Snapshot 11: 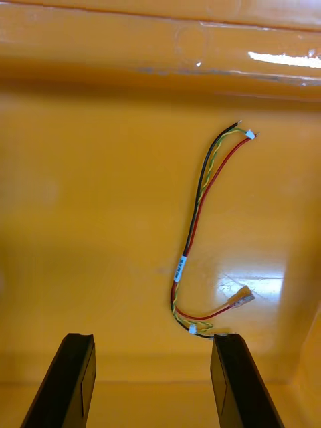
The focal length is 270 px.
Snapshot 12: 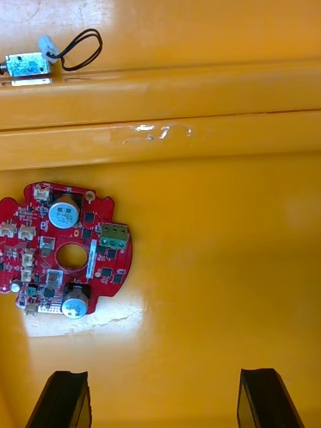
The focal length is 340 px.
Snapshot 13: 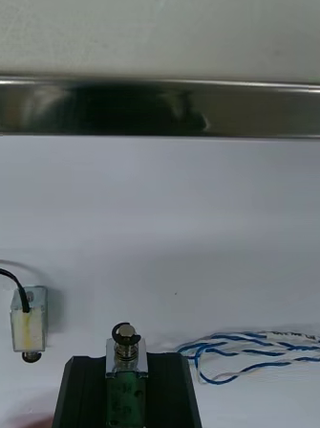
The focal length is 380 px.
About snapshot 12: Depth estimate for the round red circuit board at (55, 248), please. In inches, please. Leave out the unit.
8.2
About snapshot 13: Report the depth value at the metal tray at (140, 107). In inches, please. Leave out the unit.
3.0
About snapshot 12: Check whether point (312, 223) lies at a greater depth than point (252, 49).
yes
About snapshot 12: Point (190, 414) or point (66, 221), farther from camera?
point (190, 414)
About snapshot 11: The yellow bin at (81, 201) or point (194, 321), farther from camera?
point (194, 321)
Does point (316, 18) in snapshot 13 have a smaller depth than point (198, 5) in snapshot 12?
yes
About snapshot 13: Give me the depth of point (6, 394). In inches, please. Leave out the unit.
6.1
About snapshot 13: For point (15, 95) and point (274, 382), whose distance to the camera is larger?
point (274, 382)
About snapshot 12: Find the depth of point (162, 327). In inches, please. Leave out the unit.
9.5
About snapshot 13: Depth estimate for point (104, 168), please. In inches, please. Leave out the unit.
4.3
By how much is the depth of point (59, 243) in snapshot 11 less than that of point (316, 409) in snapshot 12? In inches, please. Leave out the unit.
3.0
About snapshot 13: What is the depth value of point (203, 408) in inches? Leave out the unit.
7.0
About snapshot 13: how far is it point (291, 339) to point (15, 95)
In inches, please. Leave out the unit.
5.6
